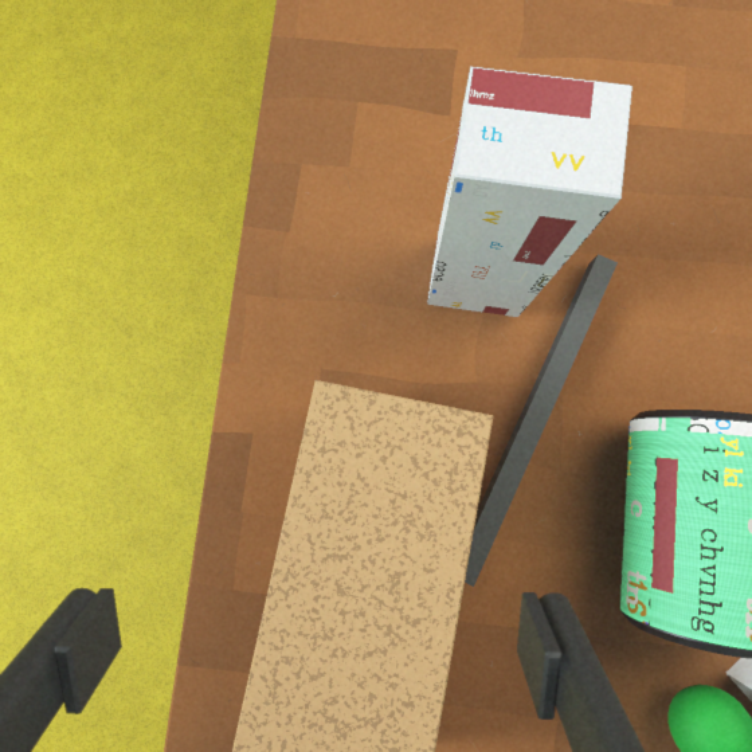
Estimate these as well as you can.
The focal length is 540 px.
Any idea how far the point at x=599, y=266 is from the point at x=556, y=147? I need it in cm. 15.7
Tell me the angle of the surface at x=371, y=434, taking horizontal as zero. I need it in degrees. 0
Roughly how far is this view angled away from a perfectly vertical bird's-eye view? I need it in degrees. 9
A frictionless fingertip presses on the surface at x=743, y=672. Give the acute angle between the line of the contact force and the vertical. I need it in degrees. 90
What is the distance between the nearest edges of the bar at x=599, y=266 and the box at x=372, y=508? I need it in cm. 0.6
